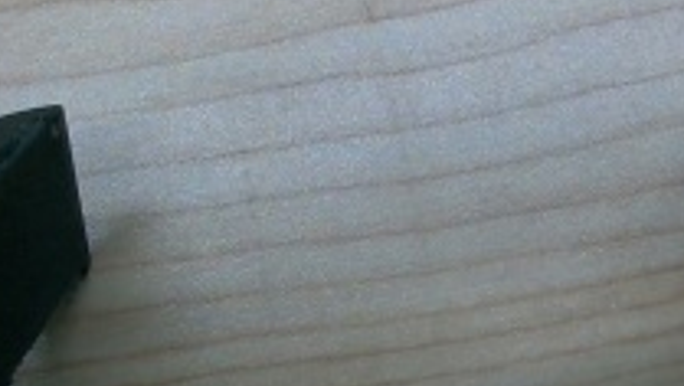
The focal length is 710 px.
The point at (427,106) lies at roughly 10 cm from the camera.
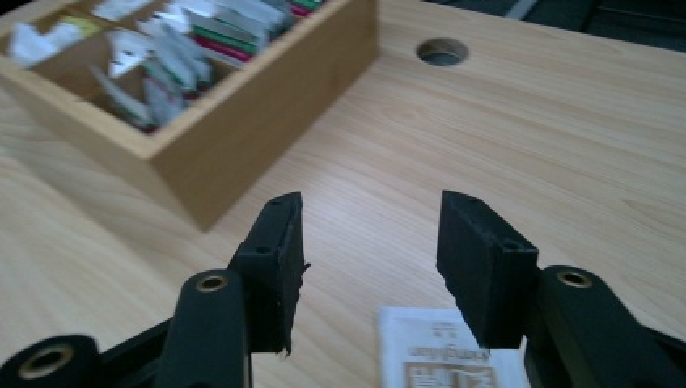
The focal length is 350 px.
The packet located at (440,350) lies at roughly 18 cm from the camera.
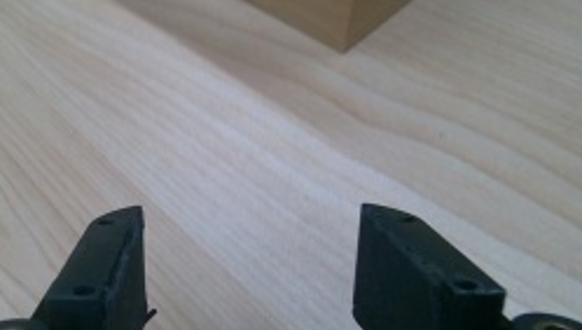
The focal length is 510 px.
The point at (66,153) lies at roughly 16 cm from the camera.
